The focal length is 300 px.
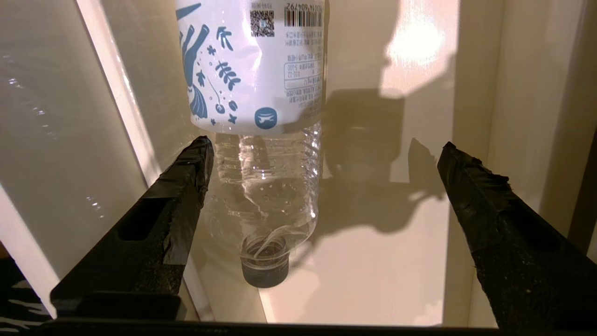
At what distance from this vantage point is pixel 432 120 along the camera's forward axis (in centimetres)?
16.4

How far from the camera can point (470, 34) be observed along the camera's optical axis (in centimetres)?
14.2

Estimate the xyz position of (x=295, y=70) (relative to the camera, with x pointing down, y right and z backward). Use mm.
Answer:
(-41, -2, -125)

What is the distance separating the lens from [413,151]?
0.17m

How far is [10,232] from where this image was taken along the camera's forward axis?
0.11m

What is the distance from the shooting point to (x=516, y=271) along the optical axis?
0.08m

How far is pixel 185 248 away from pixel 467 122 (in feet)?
0.50

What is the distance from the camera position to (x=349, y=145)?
0.593ft

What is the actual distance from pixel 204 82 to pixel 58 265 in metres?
0.09

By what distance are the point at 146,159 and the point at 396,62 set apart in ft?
0.46

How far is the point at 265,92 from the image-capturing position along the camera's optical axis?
0.401 ft

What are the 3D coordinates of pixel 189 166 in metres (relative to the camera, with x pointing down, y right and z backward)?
(-0.001, -0.039, -0.106)

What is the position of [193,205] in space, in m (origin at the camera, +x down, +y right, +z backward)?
(0.013, -0.036, -0.102)

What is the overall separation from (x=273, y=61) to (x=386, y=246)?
0.15 meters

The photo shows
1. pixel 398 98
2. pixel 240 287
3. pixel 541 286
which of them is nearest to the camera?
pixel 541 286

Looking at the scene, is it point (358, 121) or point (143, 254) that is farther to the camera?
point (358, 121)

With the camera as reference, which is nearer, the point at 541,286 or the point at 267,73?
the point at 541,286

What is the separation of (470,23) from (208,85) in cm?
12.3

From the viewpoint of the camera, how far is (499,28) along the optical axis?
0.14 m

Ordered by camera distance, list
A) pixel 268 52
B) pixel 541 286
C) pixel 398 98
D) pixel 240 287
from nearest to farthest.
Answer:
pixel 541 286 < pixel 268 52 < pixel 398 98 < pixel 240 287

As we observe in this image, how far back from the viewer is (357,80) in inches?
6.31

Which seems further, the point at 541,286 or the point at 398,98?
the point at 398,98

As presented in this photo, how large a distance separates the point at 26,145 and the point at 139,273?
0.08m
